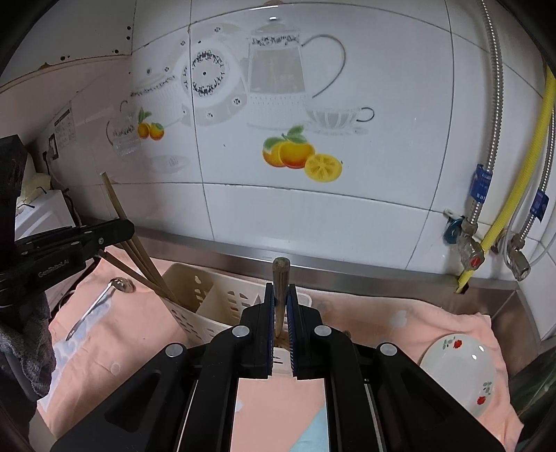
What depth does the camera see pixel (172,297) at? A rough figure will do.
25 cm.
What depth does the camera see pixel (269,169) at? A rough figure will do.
27 cm.
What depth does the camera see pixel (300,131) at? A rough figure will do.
23 cm.
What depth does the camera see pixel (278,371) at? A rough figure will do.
27 cm.
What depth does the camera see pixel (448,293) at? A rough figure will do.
27 cm.
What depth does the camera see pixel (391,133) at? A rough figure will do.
20 cm.
